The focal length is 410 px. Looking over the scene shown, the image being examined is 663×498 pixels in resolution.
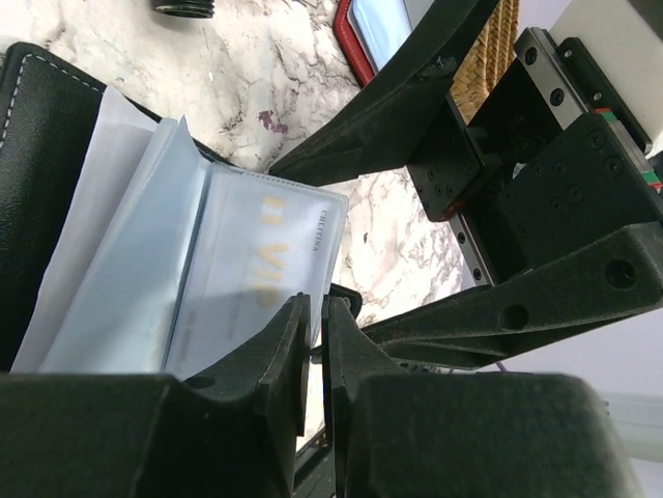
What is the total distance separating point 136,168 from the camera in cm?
13.2

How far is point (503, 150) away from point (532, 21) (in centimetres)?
66.3

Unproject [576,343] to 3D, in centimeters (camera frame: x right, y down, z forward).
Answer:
(41.5, 15.4, 69.1)

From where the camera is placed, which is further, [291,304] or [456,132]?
[456,132]

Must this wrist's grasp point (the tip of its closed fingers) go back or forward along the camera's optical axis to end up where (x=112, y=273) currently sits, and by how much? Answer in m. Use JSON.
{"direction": "back", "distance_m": 0.027}

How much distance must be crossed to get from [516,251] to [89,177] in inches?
6.53

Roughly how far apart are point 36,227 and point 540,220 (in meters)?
0.16

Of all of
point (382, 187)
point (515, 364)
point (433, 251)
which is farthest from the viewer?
point (515, 364)

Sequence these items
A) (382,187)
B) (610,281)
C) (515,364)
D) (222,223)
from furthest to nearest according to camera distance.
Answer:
(515,364), (382,187), (222,223), (610,281)

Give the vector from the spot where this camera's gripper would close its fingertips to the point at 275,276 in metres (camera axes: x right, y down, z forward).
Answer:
(-0.018, -0.010, 0.019)

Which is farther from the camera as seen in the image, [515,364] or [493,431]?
[515,364]

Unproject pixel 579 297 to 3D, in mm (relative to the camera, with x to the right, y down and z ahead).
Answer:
(70, 12, 115)

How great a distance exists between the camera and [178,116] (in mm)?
159

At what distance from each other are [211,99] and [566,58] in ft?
0.45

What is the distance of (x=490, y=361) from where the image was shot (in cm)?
17.7

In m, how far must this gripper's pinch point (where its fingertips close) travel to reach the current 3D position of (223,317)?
0.04

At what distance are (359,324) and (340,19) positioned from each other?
0.23 meters

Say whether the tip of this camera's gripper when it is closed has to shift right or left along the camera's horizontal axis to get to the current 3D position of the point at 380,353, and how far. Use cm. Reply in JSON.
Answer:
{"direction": "right", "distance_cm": 1.7}

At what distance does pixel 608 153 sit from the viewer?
119 mm

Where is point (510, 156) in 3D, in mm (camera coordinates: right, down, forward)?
(75, -42, 173)

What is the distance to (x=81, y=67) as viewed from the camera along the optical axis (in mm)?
124

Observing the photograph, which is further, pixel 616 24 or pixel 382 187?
pixel 382 187

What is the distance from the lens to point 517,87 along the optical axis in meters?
0.17

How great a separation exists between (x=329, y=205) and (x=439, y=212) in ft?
0.20

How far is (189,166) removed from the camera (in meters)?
0.15

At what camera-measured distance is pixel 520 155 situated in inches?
6.64

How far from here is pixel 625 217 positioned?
118mm
